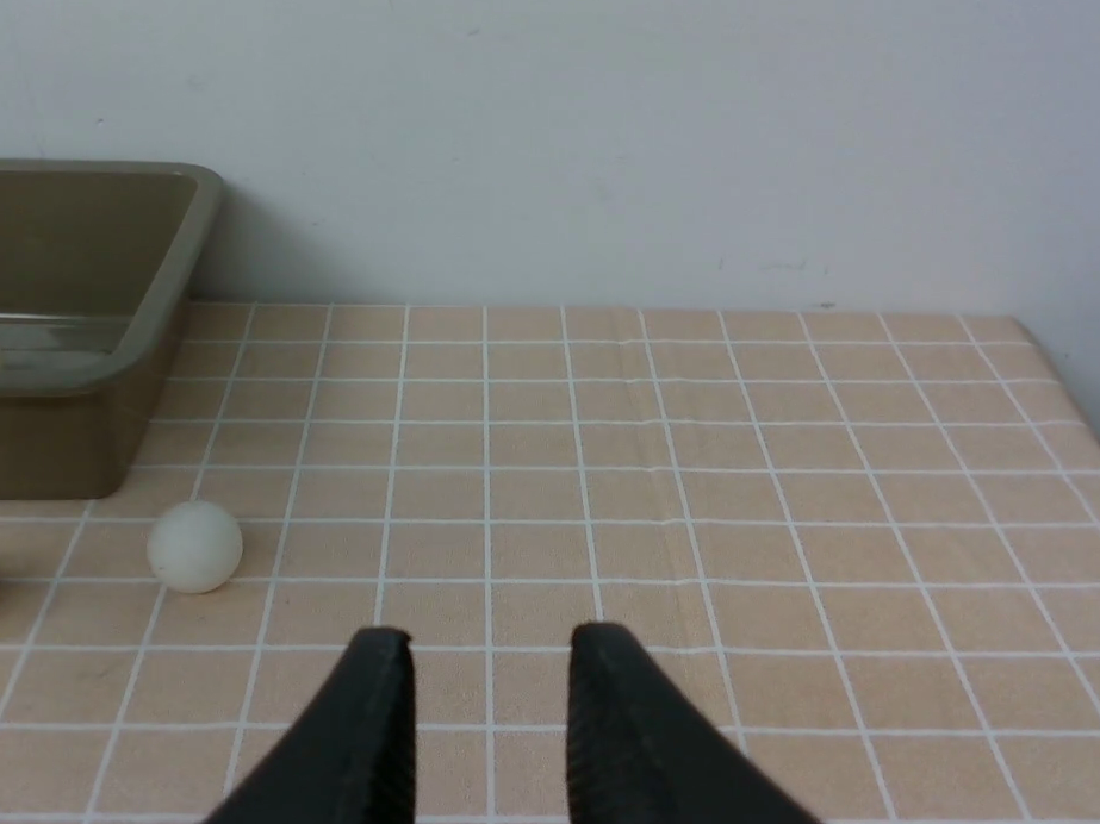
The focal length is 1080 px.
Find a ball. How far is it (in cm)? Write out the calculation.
Position in the image: (193, 537)
Opposite edges: (148, 547), (242, 547)
Apparent span = 242 - 148 = 94 px
Actual span ≈ 3.9 cm
Distance = focal length · actual span / apparent span = 1080 · 3.9 / 94 = 44.8 cm
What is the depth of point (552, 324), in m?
0.666
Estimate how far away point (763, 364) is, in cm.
63.1
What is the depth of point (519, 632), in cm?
46.5
